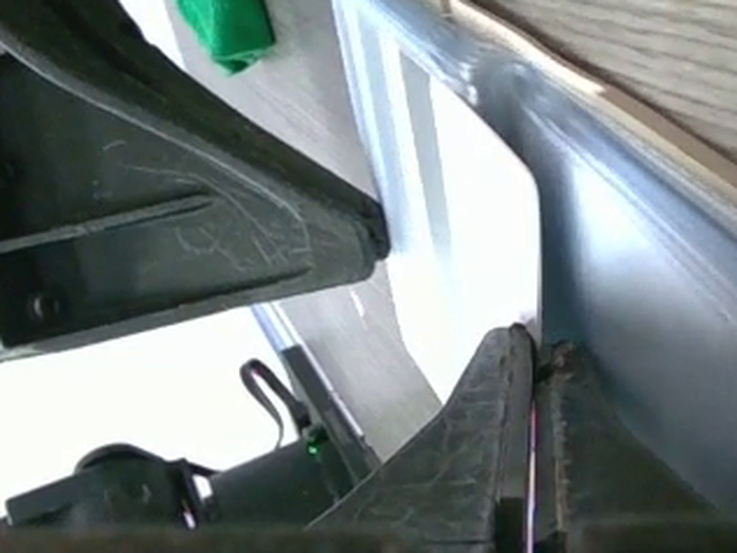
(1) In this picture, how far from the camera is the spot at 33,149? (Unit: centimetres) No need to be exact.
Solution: 23 centimetres
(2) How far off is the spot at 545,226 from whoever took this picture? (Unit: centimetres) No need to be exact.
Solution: 15 centimetres
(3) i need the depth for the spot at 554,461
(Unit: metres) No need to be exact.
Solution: 0.09 metres
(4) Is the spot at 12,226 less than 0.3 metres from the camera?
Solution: yes
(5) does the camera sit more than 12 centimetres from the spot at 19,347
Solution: yes
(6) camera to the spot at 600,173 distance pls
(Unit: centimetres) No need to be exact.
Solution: 13 centimetres
